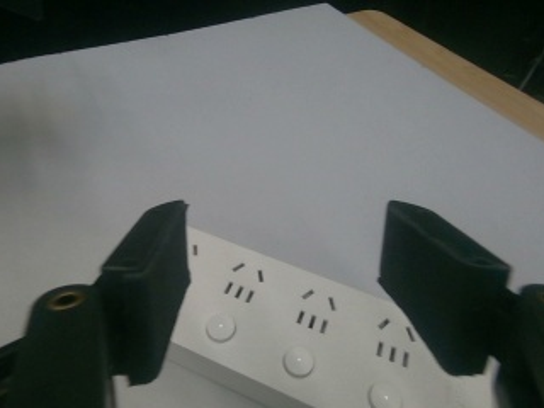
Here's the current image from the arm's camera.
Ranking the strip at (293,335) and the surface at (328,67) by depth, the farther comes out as the surface at (328,67).
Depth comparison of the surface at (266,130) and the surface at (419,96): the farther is the surface at (419,96).
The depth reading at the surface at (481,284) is 72 millimeters.
